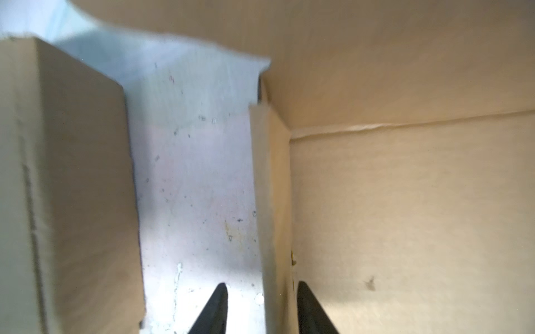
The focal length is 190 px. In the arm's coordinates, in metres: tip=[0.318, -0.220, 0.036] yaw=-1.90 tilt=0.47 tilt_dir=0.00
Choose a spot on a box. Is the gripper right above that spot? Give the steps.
Box: pixel (435, 256)
Spot straight below the gripper: (265, 265)
Offset right in the picture ≈ 0.095 m
Offset up in the picture ≈ 0.012 m
Picture right, in the arm's axes = (cos(yaw), sin(yaw)) = (cos(-1.90), sin(-1.90)) = (-0.323, -0.946)
Picture up, in the arm's axes = (-sin(yaw), cos(yaw)) = (0.946, -0.323)
Move = offset right · picture right + offset up · picture up = 0.095 · (-0.323, -0.946) + 0.012 · (0.946, -0.323) = (-0.019, -0.094) m
New position = tip + move = (0.318, -0.220) + (-0.019, -0.094) = (0.299, -0.314) m
Distance to move = √((-0.019)² + (-0.094)²) = 0.096 m
Lined up (within 0.02 m)? 0.096 ≥ 0.02, so no
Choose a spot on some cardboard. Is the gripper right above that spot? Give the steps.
Cardboard: pixel (71, 284)
Spot straight below the gripper: (265, 265)
Offset right in the picture ≈ -0.092 m
Offset up in the picture ≈ 0.004 m
Picture right, in the arm's axes = (cos(yaw), sin(yaw)) = (cos(-1.90), sin(-1.90)) = (-0.323, -0.946)
Picture up, in the arm's axes = (-sin(yaw), cos(yaw)) = (0.946, -0.323)
Move = offset right · picture right + offset up · picture up = -0.092 · (-0.323, -0.946) + 0.004 · (0.946, -0.323) = (0.034, 0.086) m
New position = tip + move = (0.318, -0.220) + (0.034, 0.086) = (0.352, -0.134) m
Distance to move = √(0.034² + 0.086²) = 0.092 m
Lined up (within 0.02 m)? 0.092 ≥ 0.02, so no
